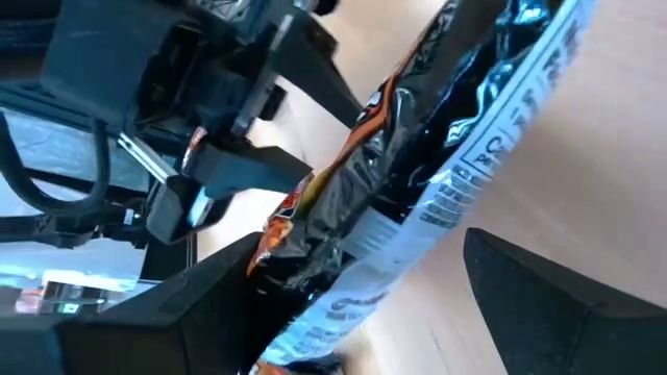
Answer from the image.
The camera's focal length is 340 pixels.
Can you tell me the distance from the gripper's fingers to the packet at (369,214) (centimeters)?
3.7 centimetres

